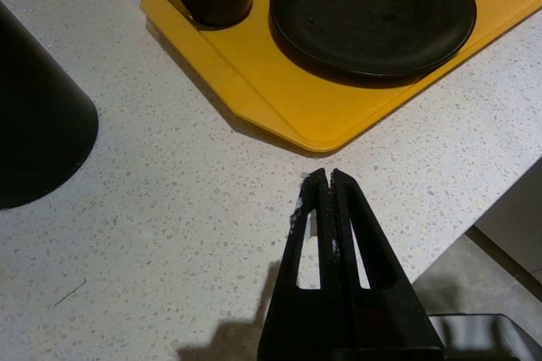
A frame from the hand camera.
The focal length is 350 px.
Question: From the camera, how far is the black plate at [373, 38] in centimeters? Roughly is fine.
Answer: 34

